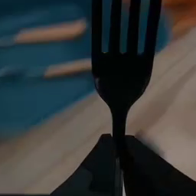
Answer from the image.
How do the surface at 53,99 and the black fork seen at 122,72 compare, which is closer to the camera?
The closer one is the black fork seen at 122,72.
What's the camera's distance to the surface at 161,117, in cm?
That's 40.9 cm.
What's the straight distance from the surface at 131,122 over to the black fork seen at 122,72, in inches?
The distance is about 11.3 in.
